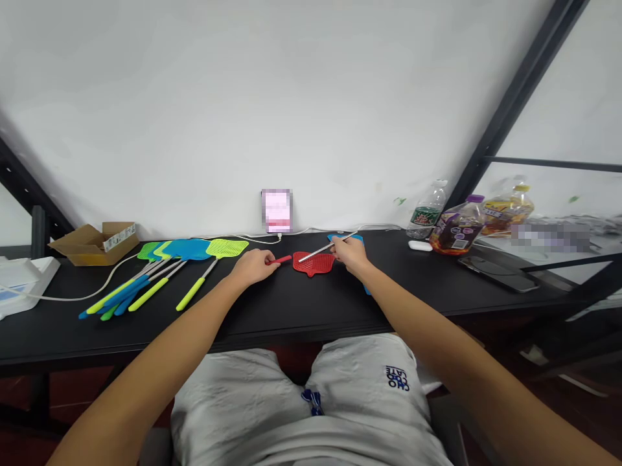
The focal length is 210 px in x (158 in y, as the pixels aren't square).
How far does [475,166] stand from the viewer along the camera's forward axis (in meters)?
0.633

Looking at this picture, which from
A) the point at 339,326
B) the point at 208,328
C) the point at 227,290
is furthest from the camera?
the point at 339,326

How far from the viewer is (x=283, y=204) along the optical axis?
0.588 m

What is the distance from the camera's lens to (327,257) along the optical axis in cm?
52.2

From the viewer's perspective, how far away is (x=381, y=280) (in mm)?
371

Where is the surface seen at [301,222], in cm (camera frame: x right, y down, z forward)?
(-3.2, -4.6, 66.8)

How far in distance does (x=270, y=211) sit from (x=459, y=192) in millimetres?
600

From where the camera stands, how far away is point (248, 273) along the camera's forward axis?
15.04 inches

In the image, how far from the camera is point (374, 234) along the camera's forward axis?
726mm

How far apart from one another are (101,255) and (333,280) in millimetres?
539

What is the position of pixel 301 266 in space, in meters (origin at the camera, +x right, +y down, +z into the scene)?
(-0.023, 0.105, 0.485)

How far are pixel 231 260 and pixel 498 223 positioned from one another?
813 millimetres

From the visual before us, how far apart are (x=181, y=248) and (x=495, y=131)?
909mm

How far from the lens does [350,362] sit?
431mm

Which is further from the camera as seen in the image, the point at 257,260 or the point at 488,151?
the point at 488,151

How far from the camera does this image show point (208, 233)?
61.1cm

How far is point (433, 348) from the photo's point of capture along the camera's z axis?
288 millimetres

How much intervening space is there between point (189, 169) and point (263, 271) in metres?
0.450

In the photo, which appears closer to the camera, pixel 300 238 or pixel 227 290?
pixel 227 290

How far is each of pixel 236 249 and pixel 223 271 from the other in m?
0.112

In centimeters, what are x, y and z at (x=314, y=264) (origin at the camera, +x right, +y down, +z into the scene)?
(0.7, 10.0, 49.2)

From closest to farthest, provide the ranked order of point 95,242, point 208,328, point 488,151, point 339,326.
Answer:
point 208,328 → point 339,326 → point 95,242 → point 488,151

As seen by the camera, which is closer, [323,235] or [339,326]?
[339,326]
